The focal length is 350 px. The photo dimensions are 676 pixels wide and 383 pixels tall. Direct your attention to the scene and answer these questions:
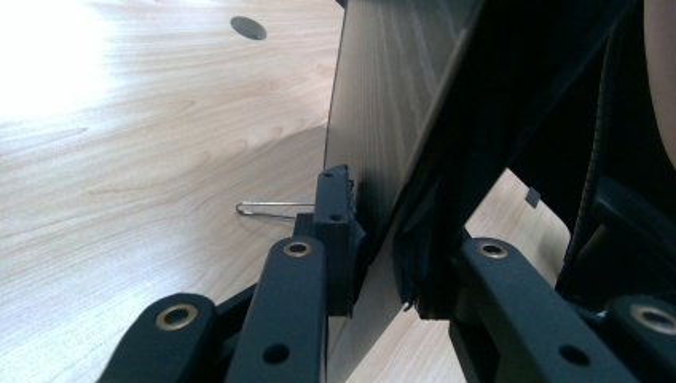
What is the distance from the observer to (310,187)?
348mm

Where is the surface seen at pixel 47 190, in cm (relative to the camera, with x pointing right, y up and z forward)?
(-20.1, 0.1, 23.7)

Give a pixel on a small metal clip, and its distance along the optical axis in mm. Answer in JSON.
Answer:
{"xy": [271, 209], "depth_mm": 312}

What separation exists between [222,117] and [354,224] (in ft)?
0.960

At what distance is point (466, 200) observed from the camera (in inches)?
2.41

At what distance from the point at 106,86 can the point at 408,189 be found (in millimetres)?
340

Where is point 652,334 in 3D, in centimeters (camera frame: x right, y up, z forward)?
(5.2, -2.3, 5.7)

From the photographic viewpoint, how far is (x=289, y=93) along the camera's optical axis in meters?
0.418

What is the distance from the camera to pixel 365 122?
11.7 cm

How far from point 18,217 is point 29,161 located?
4.5 cm

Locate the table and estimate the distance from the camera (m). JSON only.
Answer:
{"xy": [144, 136], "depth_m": 0.295}

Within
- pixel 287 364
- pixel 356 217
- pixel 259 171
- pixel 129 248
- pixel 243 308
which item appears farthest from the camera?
pixel 259 171

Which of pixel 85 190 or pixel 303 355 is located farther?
pixel 85 190

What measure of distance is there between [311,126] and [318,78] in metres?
0.098

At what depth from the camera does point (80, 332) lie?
0.201m

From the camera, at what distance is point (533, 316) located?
5.7cm

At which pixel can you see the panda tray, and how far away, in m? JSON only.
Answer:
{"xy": [383, 120], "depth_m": 0.084}

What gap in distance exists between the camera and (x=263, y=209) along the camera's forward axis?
1.011ft

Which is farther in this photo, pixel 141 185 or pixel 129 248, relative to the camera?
pixel 141 185

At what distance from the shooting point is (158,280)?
0.236 meters
